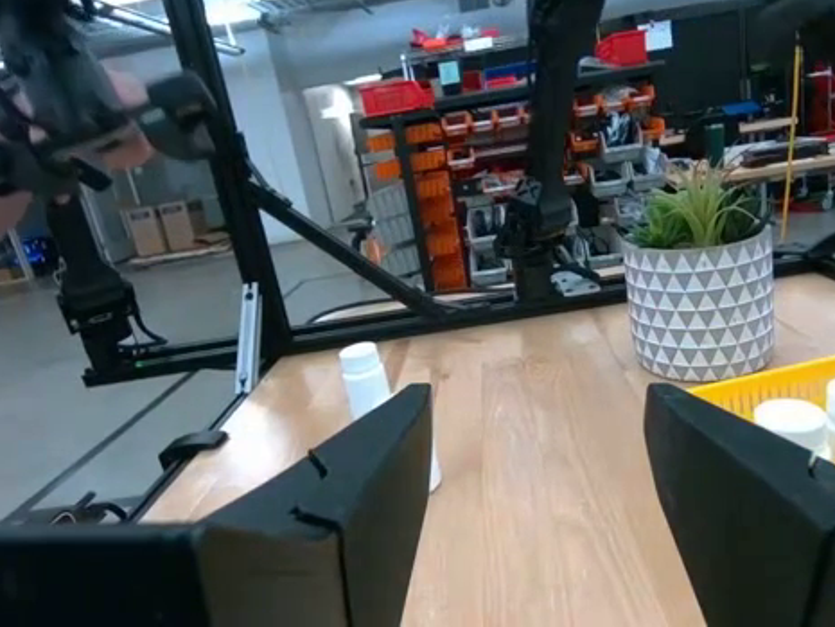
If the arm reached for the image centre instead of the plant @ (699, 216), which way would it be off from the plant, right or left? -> left
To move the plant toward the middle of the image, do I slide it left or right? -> left
